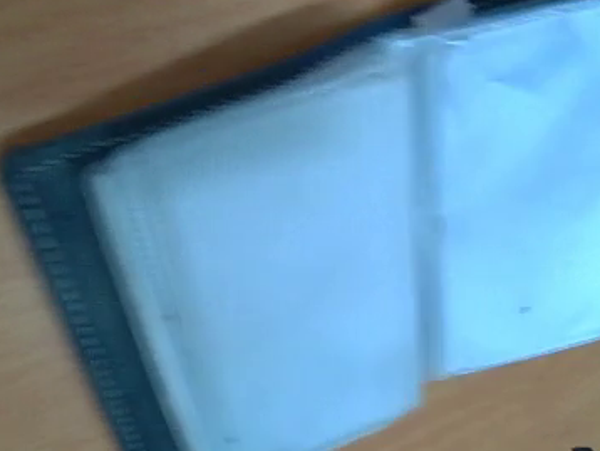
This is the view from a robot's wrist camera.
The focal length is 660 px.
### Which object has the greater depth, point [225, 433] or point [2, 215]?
Point [225, 433].

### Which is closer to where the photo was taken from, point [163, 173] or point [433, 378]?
Point [163, 173].

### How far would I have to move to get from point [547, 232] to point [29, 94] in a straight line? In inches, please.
4.9 inches.

